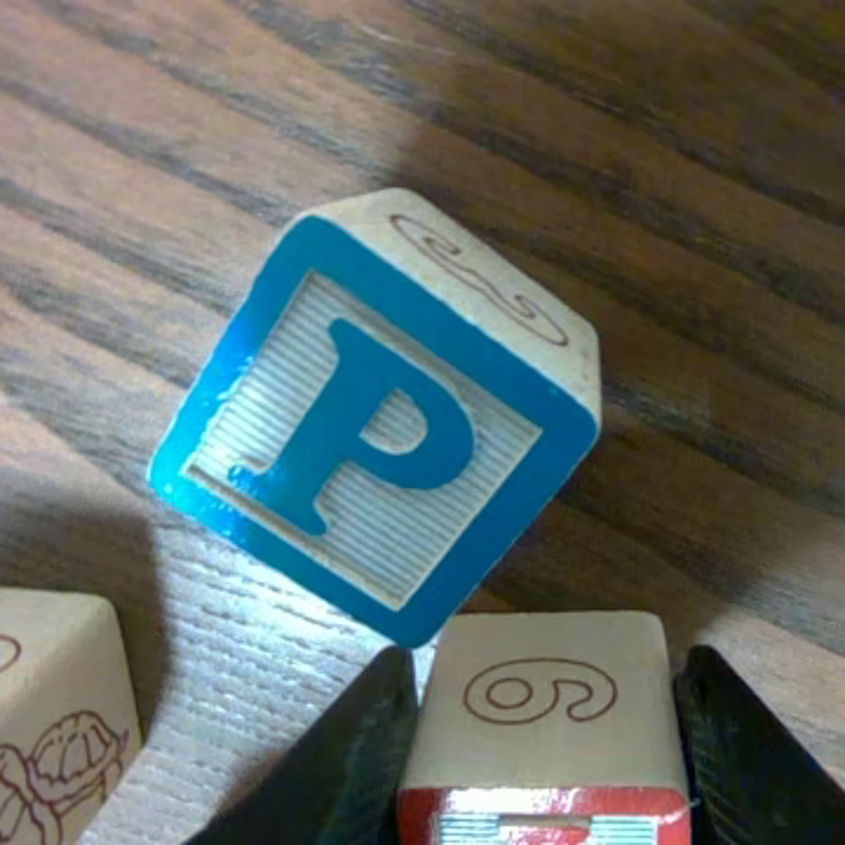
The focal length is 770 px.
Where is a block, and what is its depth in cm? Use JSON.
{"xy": [381, 435], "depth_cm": 6.3}
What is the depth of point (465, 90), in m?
0.082
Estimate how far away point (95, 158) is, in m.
0.087
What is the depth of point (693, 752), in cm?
7.4
